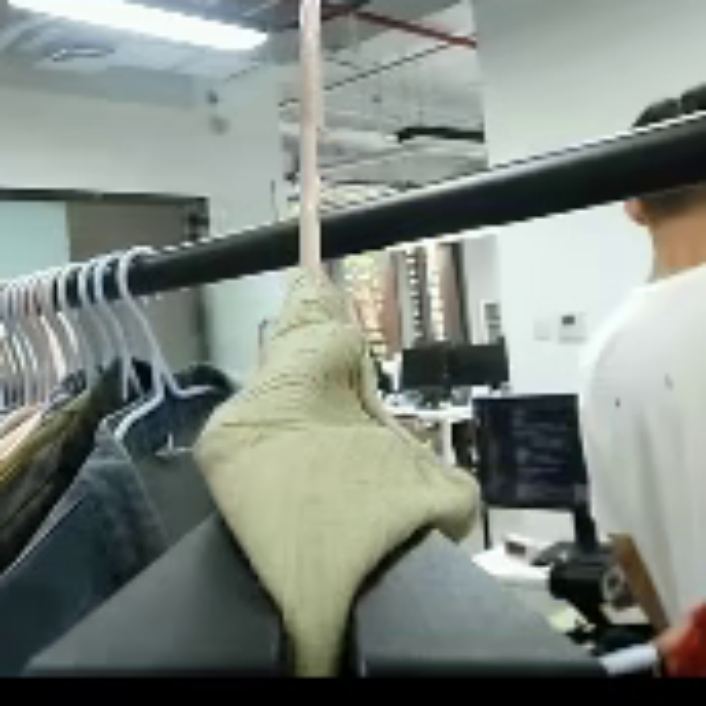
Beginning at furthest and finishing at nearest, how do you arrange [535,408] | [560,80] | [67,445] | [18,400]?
[560,80]
[535,408]
[18,400]
[67,445]

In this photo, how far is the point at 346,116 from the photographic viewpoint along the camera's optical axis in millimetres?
5755

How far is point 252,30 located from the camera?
452.8 centimetres

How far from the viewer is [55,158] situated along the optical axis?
4.709 m

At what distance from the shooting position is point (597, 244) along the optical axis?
4.062 meters

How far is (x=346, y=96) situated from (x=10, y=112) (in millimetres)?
2018

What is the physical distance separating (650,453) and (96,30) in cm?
399.9

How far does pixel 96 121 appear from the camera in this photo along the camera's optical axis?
16.008ft

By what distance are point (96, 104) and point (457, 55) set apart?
1.994m

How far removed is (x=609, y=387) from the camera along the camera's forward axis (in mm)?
1347

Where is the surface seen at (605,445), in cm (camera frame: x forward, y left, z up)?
(136.6, -36.1, -13.3)

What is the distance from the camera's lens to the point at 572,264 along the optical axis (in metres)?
4.164

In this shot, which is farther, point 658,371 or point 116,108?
point 116,108

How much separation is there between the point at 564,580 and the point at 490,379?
3438mm

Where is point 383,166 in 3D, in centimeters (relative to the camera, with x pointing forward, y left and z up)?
(580.9, -18.6, 114.1)

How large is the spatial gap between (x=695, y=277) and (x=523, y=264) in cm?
311.6

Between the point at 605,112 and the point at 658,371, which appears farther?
the point at 605,112

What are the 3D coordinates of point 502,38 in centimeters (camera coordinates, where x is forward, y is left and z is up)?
(415.6, -64.5, 135.8)

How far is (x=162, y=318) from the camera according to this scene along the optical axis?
532.8 centimetres

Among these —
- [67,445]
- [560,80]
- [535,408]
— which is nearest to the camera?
[67,445]

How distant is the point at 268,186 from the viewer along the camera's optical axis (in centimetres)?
558.7

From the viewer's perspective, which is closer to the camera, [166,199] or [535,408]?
[535,408]

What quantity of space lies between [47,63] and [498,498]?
322.5cm
